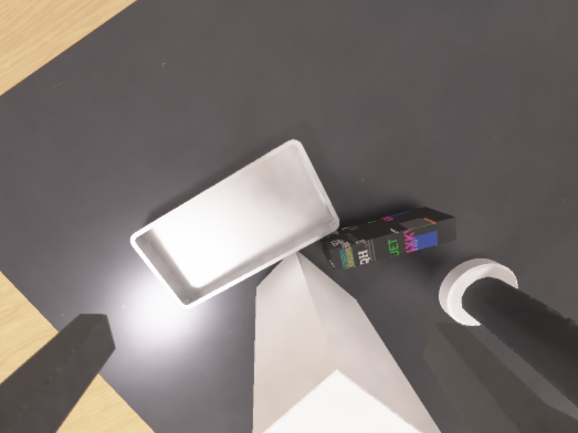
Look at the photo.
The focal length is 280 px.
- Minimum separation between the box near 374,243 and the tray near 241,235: 0.6 cm
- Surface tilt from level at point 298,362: 90 deg
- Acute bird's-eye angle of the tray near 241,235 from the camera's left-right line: 28 deg
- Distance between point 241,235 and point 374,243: 14.9 cm
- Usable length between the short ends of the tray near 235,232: 20.3 cm
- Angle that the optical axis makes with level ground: 76 deg
